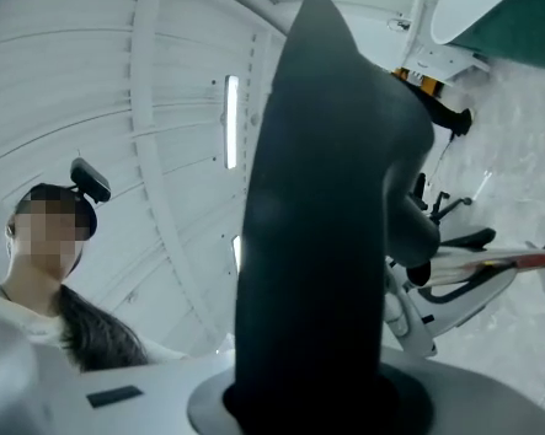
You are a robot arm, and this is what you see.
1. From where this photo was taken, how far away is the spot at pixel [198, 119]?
2.23 m
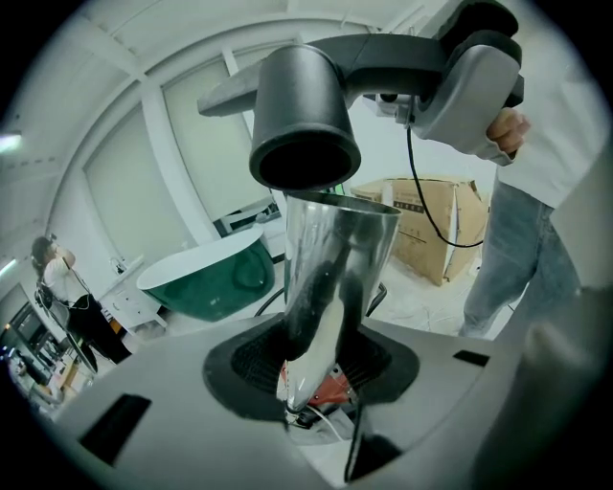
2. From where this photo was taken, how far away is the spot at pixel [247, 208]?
2.04 m
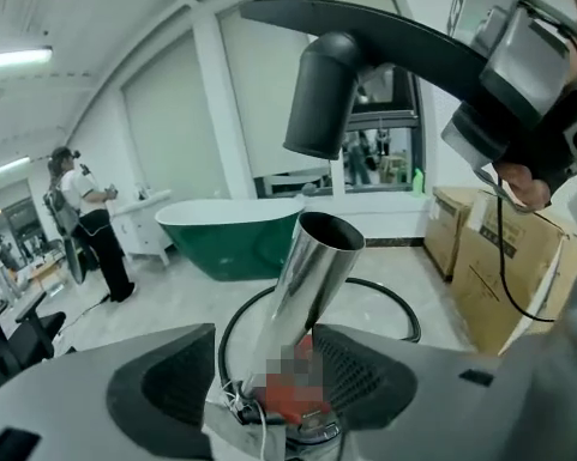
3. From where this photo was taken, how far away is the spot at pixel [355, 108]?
1.37 m
